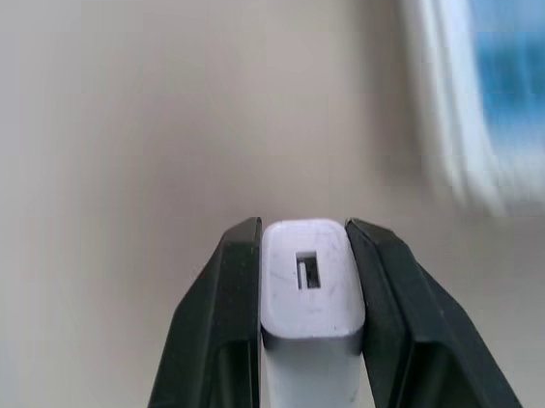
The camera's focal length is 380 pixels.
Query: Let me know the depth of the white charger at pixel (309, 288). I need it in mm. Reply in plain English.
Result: The distance from the camera to the white charger at pixel (309, 288) is 80mm.
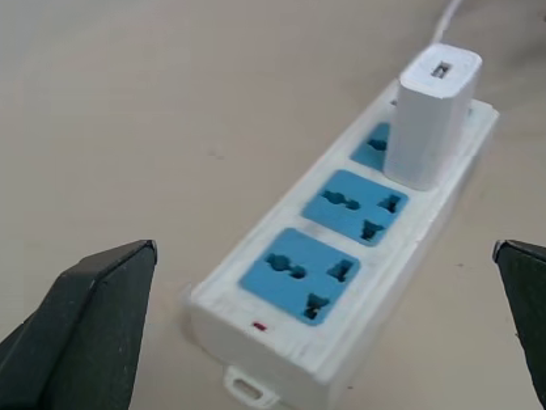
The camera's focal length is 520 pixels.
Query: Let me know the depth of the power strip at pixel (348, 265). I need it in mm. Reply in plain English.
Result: The distance from the camera to the power strip at pixel (348, 265) is 189mm.
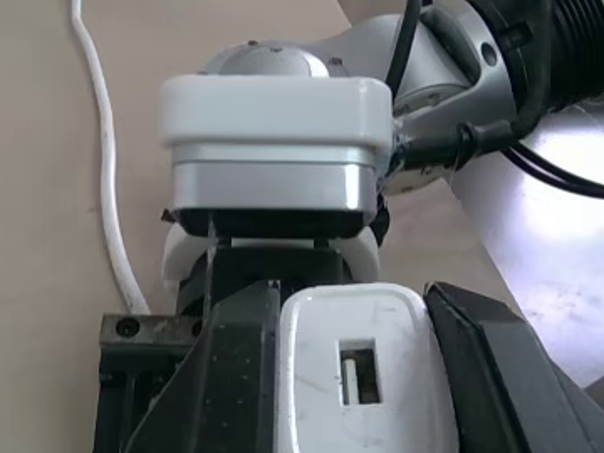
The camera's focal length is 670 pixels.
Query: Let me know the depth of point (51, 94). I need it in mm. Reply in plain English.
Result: The distance from the camera to point (51, 94) is 381mm.
